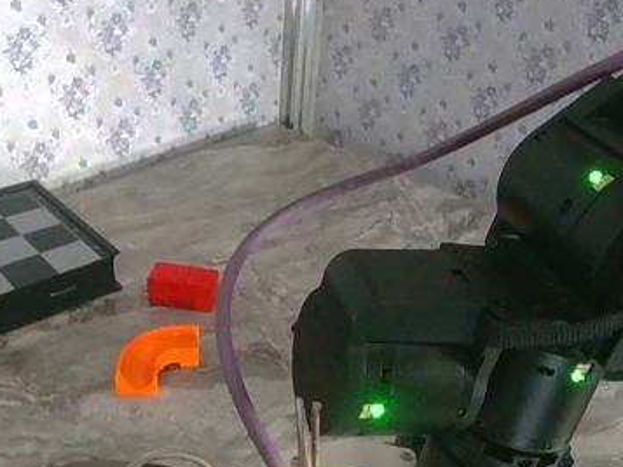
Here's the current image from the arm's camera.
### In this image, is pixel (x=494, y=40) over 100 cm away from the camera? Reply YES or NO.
NO.

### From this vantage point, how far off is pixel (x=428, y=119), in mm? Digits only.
958

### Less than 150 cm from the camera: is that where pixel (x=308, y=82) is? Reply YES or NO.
YES.

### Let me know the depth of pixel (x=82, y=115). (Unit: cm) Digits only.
81.0

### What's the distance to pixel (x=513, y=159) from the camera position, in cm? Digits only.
27.6

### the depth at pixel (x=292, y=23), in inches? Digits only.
40.2

